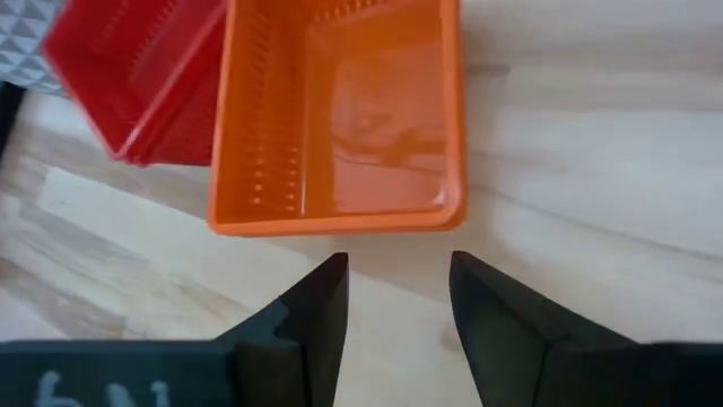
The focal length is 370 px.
Measured from the camera, the orange basket at x=338, y=113 is 237 mm away.
In this image, the depth of pixel x=124, y=137 is roughly 244 mm.
Relative to the camera, pixel x=50, y=214 sits at a depth of 379 mm.
From the lens, pixel x=202, y=66 is about 217 mm away.
